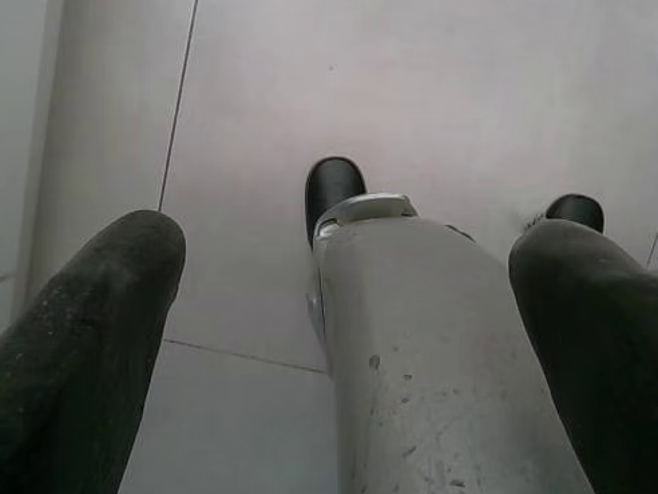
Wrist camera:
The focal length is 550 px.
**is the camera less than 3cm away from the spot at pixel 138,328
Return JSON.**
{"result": false}

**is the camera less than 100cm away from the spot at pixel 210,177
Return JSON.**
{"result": true}

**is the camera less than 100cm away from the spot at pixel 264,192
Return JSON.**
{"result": true}

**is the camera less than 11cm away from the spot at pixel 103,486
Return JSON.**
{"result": true}

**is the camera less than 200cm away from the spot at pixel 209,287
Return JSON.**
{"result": true}

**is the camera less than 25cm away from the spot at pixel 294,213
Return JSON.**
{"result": false}

